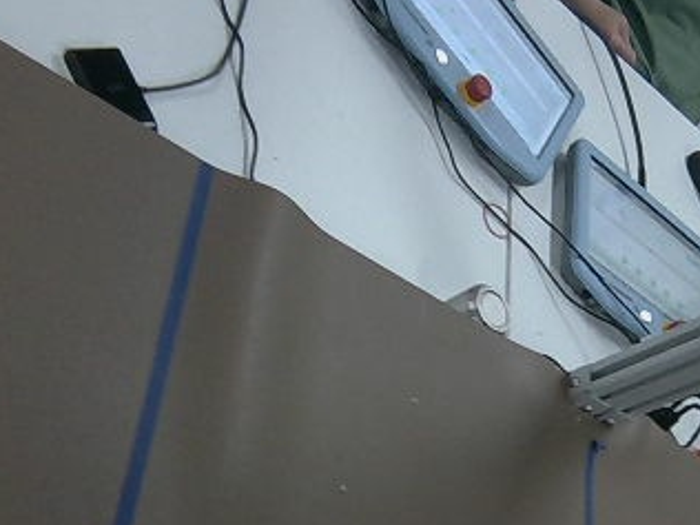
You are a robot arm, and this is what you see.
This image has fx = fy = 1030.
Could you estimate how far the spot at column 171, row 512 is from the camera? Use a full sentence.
In this image, the depth of the spot at column 171, row 512 is roughly 22.3 inches.

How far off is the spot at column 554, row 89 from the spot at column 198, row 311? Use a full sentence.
The actual distance between the spot at column 198, row 311 and the spot at column 554, row 89 is close to 28.4 inches.

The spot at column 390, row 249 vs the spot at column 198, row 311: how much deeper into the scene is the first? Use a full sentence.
Relative to the spot at column 198, row 311, the spot at column 390, row 249 is further back by 12.5 inches.

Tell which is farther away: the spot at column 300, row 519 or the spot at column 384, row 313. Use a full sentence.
Of the spot at column 300, row 519 and the spot at column 384, row 313, the more distant from the viewpoint is the spot at column 384, row 313.

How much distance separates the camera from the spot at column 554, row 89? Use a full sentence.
The spot at column 554, row 89 lies at roughly 48.5 inches from the camera.

